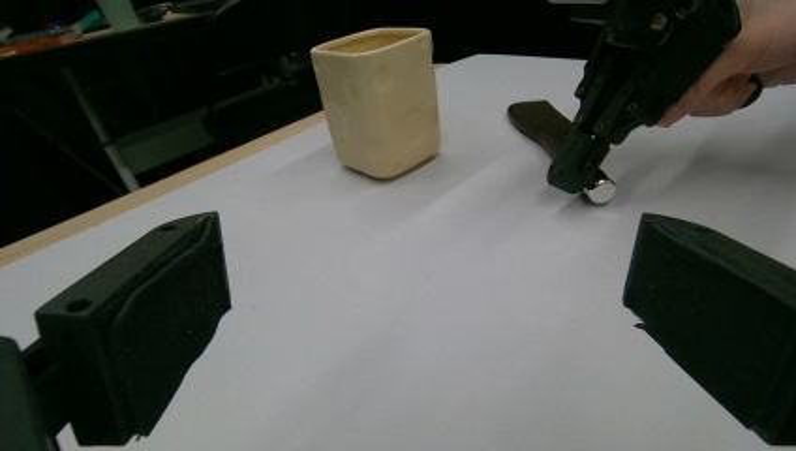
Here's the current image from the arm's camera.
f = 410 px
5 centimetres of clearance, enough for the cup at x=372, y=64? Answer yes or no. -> no
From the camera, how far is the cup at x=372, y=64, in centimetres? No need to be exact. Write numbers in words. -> thirty centimetres
